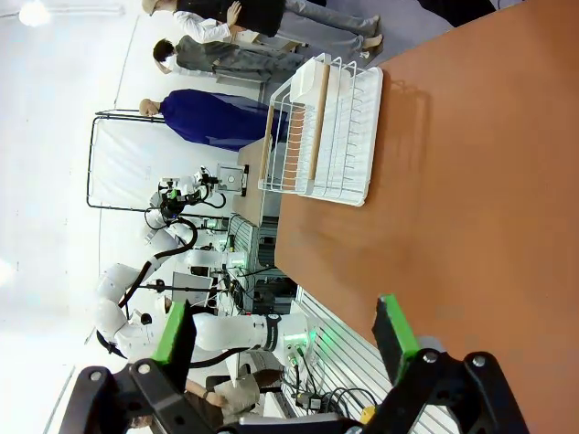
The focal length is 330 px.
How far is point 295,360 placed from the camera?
980mm

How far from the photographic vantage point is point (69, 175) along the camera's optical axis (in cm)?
272.1

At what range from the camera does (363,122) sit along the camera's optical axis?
76.4 centimetres

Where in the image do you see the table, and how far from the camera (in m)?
(472,182), 0.442 m

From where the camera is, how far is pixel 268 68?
109.50 inches

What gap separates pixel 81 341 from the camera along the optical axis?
2704mm

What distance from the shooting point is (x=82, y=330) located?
2857mm

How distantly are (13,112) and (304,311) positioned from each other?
3.494 metres

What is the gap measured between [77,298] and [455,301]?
3.468 m

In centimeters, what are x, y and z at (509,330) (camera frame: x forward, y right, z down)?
(34.5, 28.7, 14.6)

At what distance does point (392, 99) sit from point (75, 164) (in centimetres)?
311.4

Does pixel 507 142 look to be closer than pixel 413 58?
Yes

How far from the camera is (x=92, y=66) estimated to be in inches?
105.36

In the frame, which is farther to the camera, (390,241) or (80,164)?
(80,164)

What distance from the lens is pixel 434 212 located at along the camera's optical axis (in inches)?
20.52

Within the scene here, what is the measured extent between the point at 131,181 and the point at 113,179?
179 millimetres

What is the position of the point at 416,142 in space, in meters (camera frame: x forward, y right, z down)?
(0.577, 0.237, -0.141)

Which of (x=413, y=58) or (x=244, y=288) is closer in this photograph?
(x=413, y=58)
